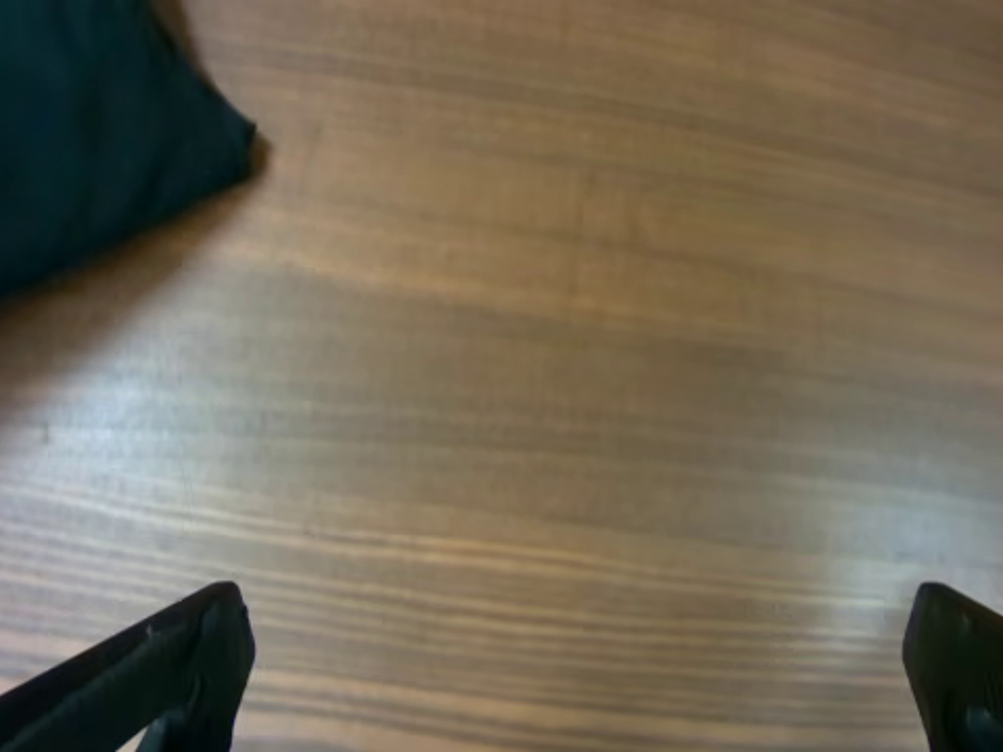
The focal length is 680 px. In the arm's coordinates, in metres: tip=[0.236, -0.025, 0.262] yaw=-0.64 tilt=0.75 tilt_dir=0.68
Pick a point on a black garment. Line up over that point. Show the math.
Black garment: at (78, 136)
Where the gripper would land: (464, 578)
Gap right in the picture ≈ -0.191 m
Gap up in the picture ≈ 0.197 m
Picture right, in the arm's axes = (cos(yaw), sin(yaw)) = (cos(-0.64), sin(-0.64)) = (0.802, -0.597)
Picture up, in the arm's axes = (-sin(yaw), cos(yaw)) = (0.597, 0.802)
Move = gap right × picture right + gap up × picture up = -0.191 × (0.802, -0.597) + 0.197 × (0.597, 0.802) = (-0.036, 0.272) m
Target = tip + move = (0.236, -0.025) + (-0.036, 0.272) = (0.200, 0.247) m
Distance to move = √((-0.036)² + 0.272²) = 0.274 m
Already lined up (within 0.02 m)? 0.274 ≥ 0.02, so no
